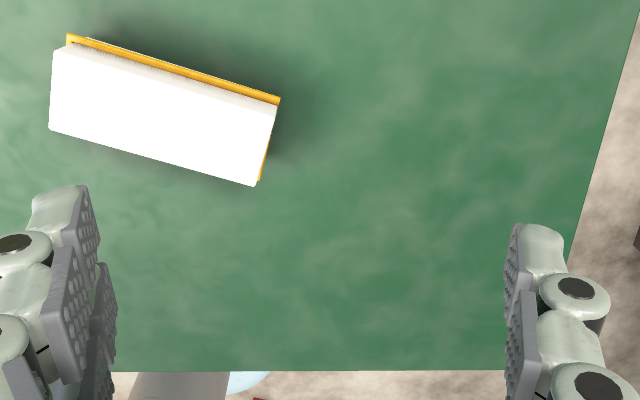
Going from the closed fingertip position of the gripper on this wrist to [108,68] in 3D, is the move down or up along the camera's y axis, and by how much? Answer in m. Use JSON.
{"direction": "up", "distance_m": 0.090}

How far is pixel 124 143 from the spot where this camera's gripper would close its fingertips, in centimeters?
20.1

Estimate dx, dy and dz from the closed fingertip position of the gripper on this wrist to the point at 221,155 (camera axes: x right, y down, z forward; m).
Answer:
(-0.058, -0.043, 0.160)

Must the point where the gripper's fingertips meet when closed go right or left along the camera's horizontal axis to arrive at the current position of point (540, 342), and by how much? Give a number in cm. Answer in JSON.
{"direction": "right", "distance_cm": 4.9}

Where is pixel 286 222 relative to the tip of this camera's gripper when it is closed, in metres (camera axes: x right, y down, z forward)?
(-0.022, 0.003, 0.236)

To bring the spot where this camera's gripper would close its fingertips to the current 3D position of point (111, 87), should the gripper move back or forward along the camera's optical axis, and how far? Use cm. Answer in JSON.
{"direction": "forward", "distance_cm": 13.9}

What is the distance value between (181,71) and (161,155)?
53 mm

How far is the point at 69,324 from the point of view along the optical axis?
93mm

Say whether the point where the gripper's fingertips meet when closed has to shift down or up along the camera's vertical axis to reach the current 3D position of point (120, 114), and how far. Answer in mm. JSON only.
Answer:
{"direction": "up", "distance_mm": 66}

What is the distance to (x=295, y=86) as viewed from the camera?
0.33 m

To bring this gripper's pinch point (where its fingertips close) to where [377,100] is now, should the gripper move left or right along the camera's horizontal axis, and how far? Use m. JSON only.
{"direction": "right", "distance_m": 0.044}

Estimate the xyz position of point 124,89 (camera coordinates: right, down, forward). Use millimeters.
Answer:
(-114, -65, 285)

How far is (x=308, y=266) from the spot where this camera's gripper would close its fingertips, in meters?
0.26

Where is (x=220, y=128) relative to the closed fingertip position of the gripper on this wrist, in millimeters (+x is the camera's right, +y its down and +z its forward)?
(-56, -58, 152)

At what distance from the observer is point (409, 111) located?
1.112 feet

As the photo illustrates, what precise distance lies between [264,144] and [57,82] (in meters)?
0.12

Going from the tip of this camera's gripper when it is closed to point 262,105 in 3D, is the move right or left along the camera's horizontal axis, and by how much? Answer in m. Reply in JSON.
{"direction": "left", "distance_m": 0.032}

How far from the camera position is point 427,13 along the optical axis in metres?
0.31

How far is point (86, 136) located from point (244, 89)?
101 millimetres

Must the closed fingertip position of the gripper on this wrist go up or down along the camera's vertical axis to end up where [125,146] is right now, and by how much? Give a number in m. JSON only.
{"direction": "up", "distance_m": 0.048}
